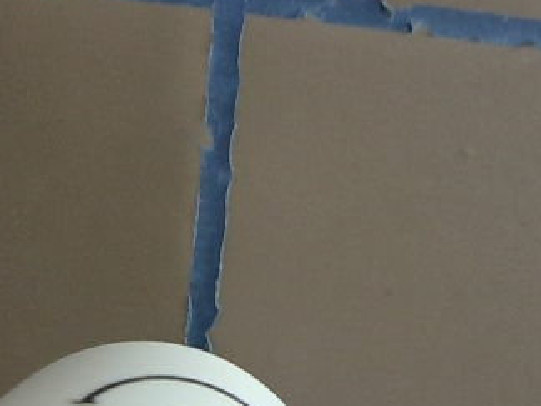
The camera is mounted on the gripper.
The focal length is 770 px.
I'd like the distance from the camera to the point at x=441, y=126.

About 9.6 in

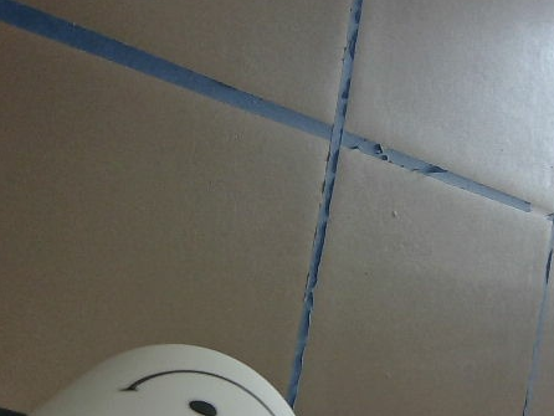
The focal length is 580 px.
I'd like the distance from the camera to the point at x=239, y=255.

About 13.1 in

